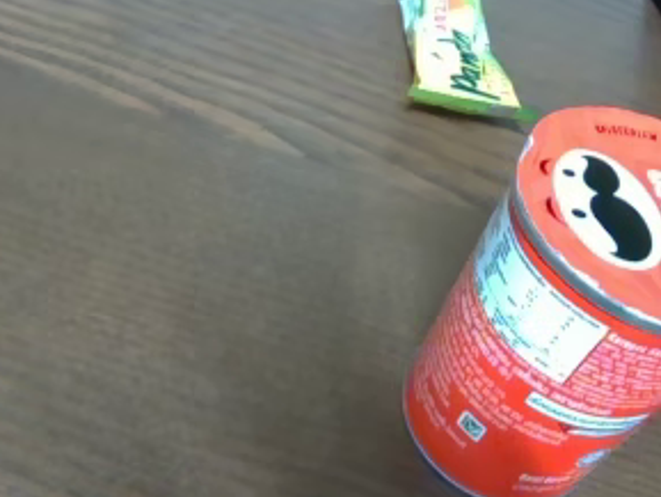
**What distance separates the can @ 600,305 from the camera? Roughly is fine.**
From the viewpoint of this photo, the can @ 600,305 is 16 cm away.

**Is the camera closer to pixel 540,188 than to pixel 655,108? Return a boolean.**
true

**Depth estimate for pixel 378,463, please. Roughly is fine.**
In camera coordinates, pixel 378,463 has a depth of 23 cm.

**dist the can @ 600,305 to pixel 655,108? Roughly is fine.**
The Euclidean distance from the can @ 600,305 to pixel 655,108 measures 27 cm.

